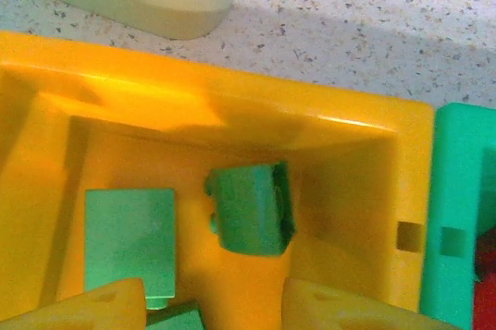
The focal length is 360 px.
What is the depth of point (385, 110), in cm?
9.1
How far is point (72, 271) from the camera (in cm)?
15.6
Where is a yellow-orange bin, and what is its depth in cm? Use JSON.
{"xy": [52, 117], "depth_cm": 12.2}
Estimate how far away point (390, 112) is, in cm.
9.1
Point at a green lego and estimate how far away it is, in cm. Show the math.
Pixel: (130, 223)
Opposite edges: (85, 248), (174, 248)
Size in the image = 174 - 85 = 89 px
Actual size ≈ 3.1 cm
Depth = focal length * actual size / size in the image = 360 * 3.1 / 89 = 12.5 cm
